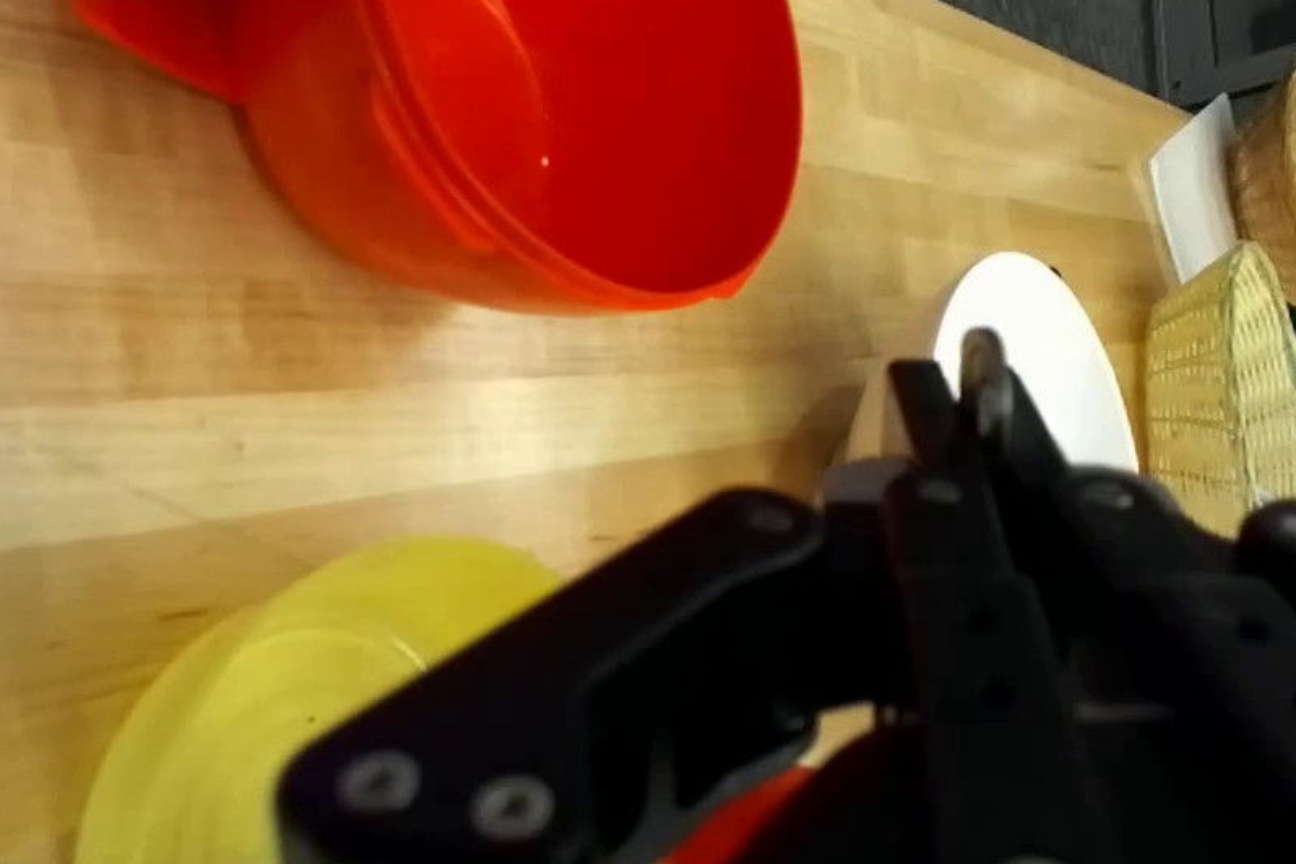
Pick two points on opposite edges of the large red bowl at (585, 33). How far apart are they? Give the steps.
True size ≈ 16.7 cm
Opposite edges: (86, 26), (793, 26)
Size in pixels = 793 - 86 = 707 px
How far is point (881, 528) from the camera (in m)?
0.126
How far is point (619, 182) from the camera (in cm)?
33.5
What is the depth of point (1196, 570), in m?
0.109
